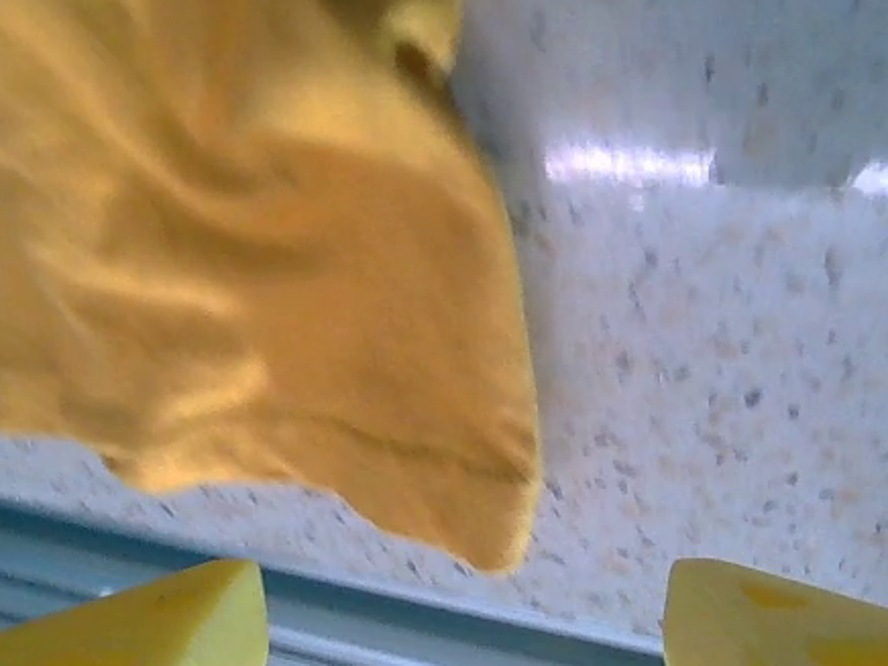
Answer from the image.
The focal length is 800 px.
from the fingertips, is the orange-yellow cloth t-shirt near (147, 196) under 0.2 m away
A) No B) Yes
B
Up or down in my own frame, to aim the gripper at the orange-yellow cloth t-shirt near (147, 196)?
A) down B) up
B
